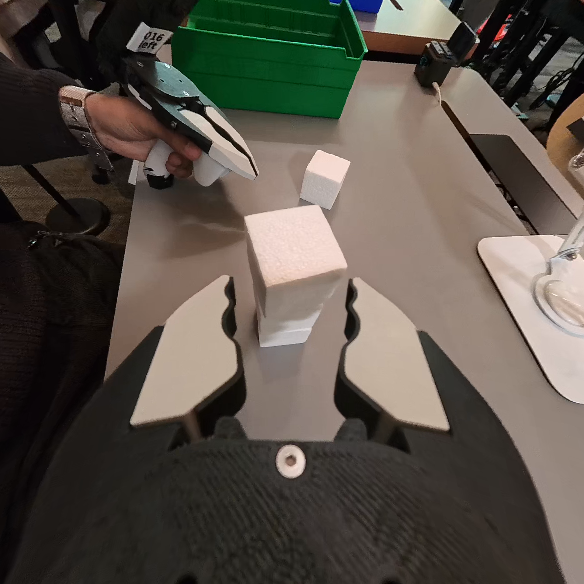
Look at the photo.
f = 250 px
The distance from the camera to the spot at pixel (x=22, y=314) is 22.6 cm.
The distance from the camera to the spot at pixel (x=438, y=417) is 6.3 cm.
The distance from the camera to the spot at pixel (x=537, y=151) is 49.2 cm.
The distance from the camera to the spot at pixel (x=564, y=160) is 25.1 cm.
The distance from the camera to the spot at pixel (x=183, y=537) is 4.1 cm.
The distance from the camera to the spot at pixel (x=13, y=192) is 113.9 cm.
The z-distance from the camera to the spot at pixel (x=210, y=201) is 33.8 cm.
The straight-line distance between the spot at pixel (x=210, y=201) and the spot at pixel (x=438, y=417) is 35.1 cm.
